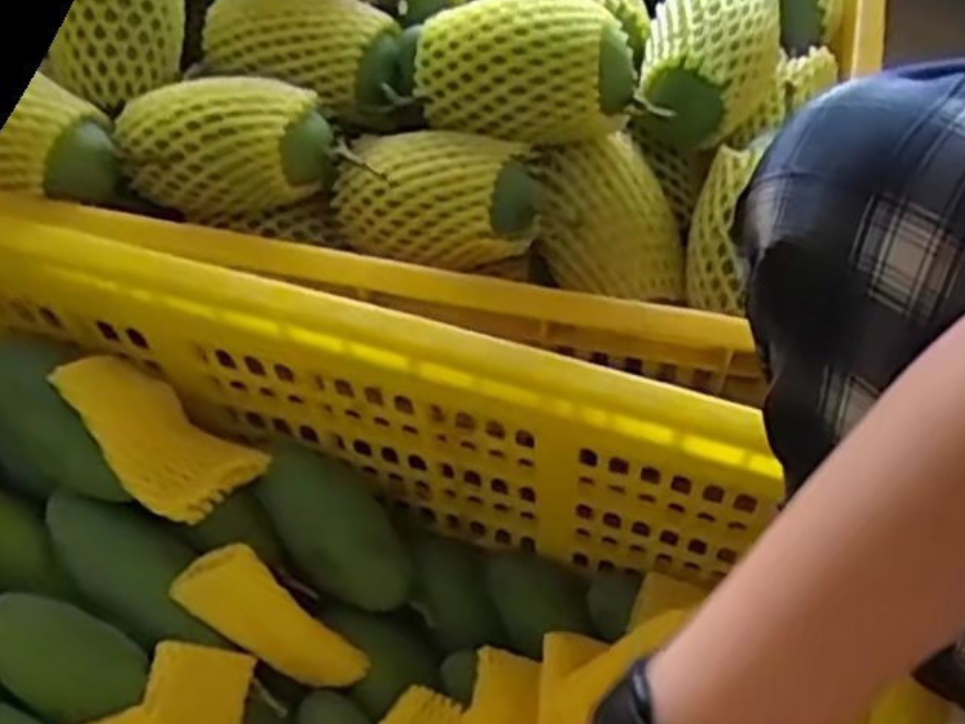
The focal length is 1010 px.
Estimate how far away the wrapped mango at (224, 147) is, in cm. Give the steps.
Opposite edges: (116, 153), (334, 136)
Real size: about 11.6 cm
Size in pixels = sqrt((334 - 116)^2 + (153 - 136)^2) = 219 px
Distance from the camera = focal length * real size / size in pixels = 1010 * 11.6 / 219 = 53.5 cm
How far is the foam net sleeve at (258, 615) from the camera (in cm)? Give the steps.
Opposite edges: (201, 555), (344, 688)
Real size: about 10.9 cm
Size in pixels = sqrt((344 - 201)^2 + (688 - 555)^2) = 195 px
Distance from the camera = focal length * real size / size in pixels = 1010 * 10.9 / 195 = 56.5 cm
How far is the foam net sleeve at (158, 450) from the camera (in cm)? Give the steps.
Opposite edges: (51, 373), (227, 496)
Real size: about 11.4 cm
Size in pixels = sqrt((227 - 51)^2 + (496 - 373)^2) = 215 px
Distance from the camera = focal length * real size / size in pixels = 1010 * 11.4 / 215 = 53.6 cm
